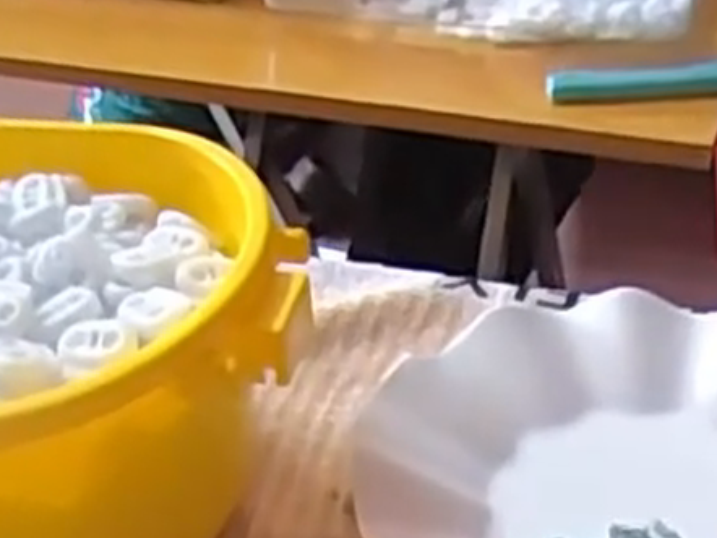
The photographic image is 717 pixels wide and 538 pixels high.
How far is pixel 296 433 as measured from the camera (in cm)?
44.5

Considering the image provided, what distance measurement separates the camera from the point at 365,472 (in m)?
0.393

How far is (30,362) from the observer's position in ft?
1.078

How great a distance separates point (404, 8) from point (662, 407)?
1.379ft

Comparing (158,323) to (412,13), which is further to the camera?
(412,13)

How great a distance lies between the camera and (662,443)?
433 millimetres

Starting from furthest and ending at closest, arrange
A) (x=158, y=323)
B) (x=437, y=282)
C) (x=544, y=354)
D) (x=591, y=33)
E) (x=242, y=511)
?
1. (x=591, y=33)
2. (x=437, y=282)
3. (x=544, y=354)
4. (x=242, y=511)
5. (x=158, y=323)

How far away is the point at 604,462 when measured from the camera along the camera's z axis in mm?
424

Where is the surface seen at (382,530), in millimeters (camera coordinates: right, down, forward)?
(7, 78, 375)

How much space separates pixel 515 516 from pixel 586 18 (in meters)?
0.414

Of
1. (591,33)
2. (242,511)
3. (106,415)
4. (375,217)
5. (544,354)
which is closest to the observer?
(106,415)

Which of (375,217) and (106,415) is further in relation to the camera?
(375,217)

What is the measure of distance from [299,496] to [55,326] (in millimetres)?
112

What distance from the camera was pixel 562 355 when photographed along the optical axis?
453 millimetres

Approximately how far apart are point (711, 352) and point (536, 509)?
0.324 ft

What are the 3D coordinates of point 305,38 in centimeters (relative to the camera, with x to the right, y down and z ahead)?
(-3.3, -14.2, 76.3)

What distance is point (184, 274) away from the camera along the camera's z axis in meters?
0.369

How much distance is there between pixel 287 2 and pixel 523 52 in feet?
0.505

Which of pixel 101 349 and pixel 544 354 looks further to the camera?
pixel 544 354

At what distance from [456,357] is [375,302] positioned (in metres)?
0.066

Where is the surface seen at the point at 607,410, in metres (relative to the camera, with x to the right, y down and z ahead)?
(0.086, 0.049, 0.444)

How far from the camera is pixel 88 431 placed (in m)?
0.308

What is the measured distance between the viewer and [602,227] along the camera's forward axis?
1541mm
